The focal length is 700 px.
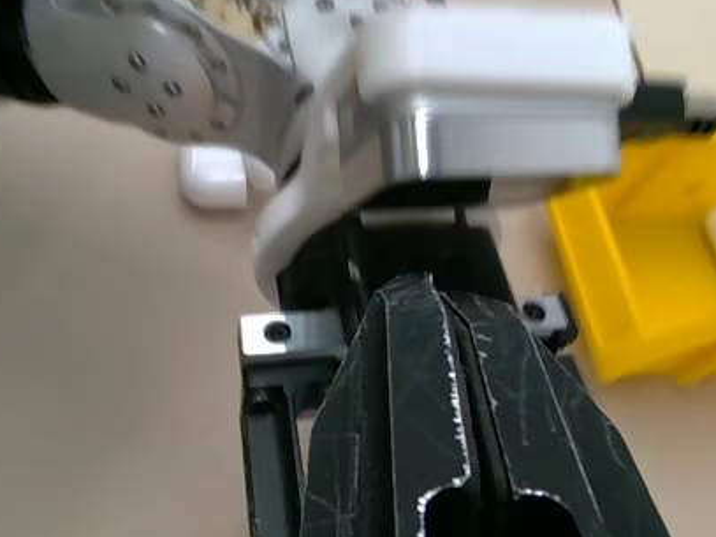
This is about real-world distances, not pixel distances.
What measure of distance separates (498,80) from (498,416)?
0.184 ft

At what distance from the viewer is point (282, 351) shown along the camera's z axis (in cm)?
13.4

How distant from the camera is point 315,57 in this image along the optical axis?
19.6 centimetres

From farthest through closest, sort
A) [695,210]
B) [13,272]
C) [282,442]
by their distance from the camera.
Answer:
[695,210]
[13,272]
[282,442]

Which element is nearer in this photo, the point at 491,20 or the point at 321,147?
the point at 491,20

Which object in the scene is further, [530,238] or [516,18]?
[530,238]

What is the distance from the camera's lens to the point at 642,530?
5.8cm

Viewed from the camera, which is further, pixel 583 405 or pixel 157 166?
pixel 157 166

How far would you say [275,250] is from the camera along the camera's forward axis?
170 millimetres

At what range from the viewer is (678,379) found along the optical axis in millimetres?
364

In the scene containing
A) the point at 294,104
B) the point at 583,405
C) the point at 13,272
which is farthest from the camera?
the point at 13,272

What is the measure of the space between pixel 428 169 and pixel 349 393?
0.044m

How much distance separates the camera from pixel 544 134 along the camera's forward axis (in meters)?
0.105

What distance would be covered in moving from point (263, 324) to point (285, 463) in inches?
1.07

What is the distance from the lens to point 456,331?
7.4 centimetres

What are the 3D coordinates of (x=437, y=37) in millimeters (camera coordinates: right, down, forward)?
(12, -34, 100)

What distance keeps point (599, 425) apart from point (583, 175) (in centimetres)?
5.3

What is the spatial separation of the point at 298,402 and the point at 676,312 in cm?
32.1

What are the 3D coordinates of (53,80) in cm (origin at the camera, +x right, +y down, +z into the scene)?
(-10.3, -6.4, 23.7)

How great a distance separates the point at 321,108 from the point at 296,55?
6.2cm

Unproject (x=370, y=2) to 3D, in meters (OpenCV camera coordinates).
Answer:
(0.004, -0.082, 0.213)

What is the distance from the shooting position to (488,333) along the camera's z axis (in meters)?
0.074

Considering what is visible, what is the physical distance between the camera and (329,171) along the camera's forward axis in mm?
141
